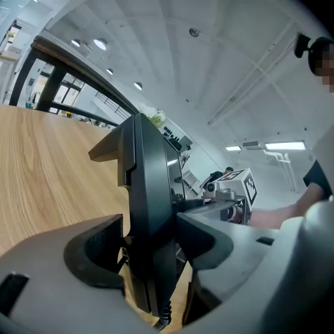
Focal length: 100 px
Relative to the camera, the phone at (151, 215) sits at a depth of 90 mm.
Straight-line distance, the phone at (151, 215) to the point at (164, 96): 6120 mm.
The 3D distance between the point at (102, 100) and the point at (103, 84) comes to 6347 mm.
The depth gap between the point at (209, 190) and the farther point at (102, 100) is 4165 mm.
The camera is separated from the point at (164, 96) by 4769 mm.
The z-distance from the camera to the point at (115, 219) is 87 mm.
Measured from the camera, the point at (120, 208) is 237 mm away.
